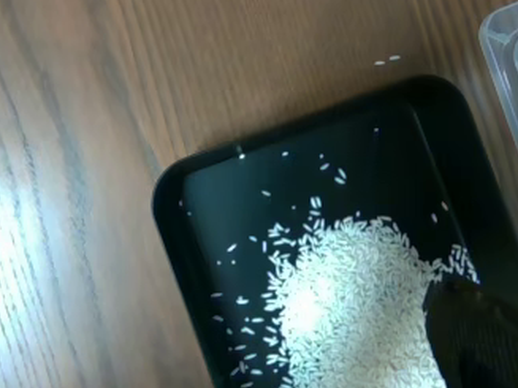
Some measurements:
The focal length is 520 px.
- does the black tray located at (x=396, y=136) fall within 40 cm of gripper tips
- yep
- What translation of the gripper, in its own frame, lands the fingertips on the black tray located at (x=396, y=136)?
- 12.5 cm right, 7.7 cm down and 21.6 cm forward
